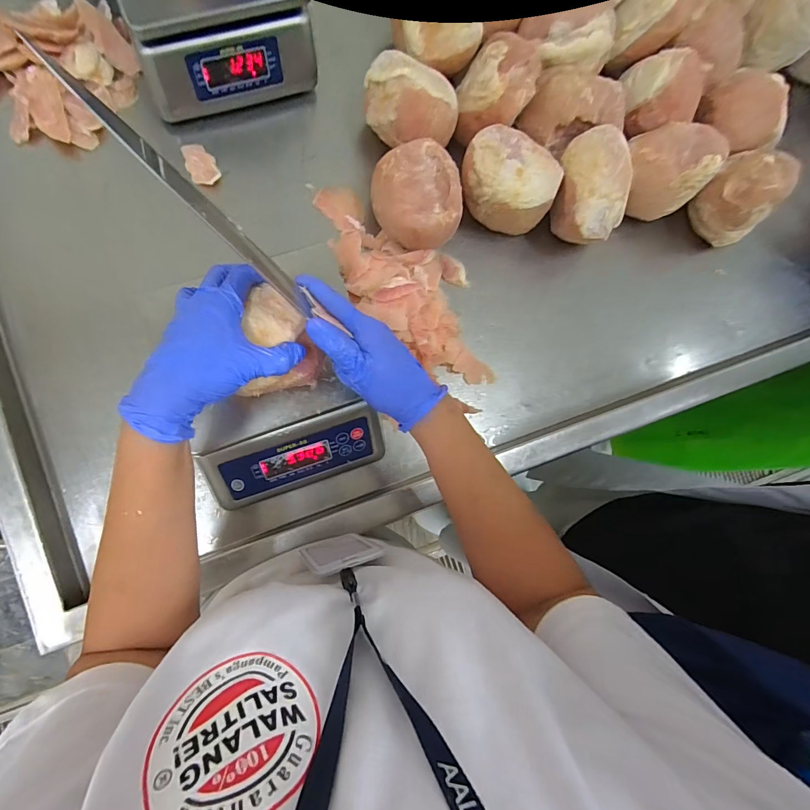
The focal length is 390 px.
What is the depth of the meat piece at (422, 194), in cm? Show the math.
Endpoints: (416, 139), (416, 250)
Actual span ~ 15.5 cm
Span in pixels = 250 - 139 = 111 px
Depth = focal length * actual span / span in pixels = 390 * 15.5 / 111 = 54.5 cm
